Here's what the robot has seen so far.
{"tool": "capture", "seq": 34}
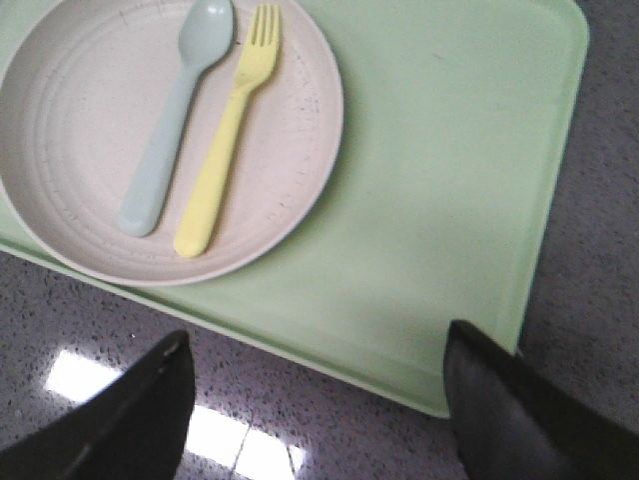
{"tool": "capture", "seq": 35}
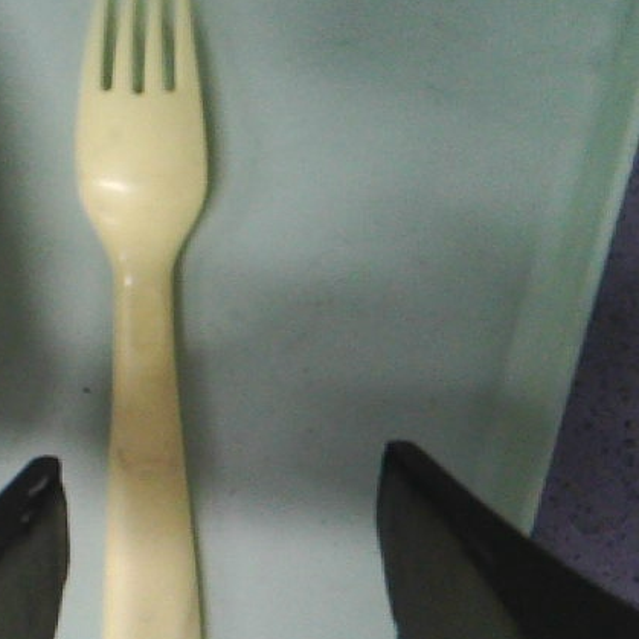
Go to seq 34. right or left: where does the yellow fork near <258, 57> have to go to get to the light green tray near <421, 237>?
Right.
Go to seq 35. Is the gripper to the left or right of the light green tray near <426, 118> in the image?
Left.
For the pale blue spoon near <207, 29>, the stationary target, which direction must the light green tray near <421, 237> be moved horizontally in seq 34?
Left.
